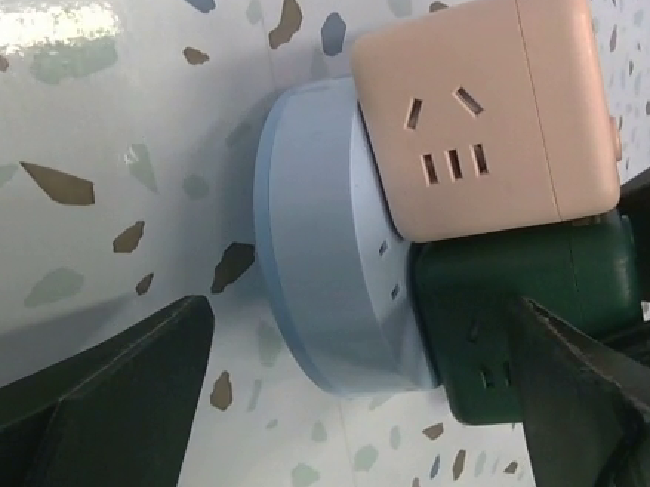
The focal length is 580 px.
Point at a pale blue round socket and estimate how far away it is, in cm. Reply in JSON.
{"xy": [330, 252], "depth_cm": 13.8}
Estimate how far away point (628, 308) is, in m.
0.145
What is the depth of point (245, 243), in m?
0.185
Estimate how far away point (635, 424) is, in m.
0.073
